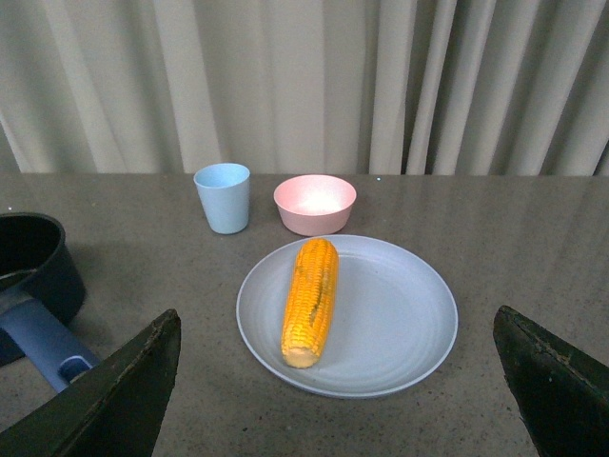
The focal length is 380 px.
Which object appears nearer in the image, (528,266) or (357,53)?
(528,266)

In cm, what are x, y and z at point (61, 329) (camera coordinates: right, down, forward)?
(-19.1, 7.6, 29.5)

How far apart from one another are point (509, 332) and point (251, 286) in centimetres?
35.1

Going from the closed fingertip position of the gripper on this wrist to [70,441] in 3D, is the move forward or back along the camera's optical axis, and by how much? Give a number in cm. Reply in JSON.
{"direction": "back", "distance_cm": 4.1}

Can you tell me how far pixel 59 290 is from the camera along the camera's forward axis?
0.40 meters

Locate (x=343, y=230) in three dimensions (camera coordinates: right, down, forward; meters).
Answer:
(0.058, -0.003, 0.559)

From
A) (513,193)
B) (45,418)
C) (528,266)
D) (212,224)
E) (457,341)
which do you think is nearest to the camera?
(45,418)

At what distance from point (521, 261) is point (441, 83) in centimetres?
32.1

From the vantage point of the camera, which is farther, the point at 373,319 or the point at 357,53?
the point at 357,53

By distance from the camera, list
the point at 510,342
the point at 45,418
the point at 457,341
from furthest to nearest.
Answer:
the point at 457,341, the point at 510,342, the point at 45,418

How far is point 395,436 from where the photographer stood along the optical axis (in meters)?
0.30

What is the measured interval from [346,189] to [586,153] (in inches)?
18.01

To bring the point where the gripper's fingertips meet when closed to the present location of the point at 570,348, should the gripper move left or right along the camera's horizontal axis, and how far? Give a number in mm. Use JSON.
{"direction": "right", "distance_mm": 49}

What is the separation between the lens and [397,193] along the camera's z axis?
0.66 m

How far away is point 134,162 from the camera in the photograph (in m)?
0.74

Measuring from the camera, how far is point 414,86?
629 millimetres

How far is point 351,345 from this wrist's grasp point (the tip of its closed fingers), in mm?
293

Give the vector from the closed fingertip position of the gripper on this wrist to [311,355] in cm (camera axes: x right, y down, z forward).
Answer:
(-0.2, 8.7, 23.7)

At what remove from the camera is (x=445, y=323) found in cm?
38.1

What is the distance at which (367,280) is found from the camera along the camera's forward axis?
1.497 feet

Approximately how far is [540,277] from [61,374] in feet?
1.67

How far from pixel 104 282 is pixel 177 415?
0.740ft

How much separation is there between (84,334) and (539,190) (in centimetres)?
72.1

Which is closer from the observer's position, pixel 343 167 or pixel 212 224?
pixel 212 224

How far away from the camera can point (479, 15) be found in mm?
541

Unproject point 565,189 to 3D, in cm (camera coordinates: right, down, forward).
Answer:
(46.1, -7.6, 66.3)

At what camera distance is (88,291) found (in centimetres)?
45.7
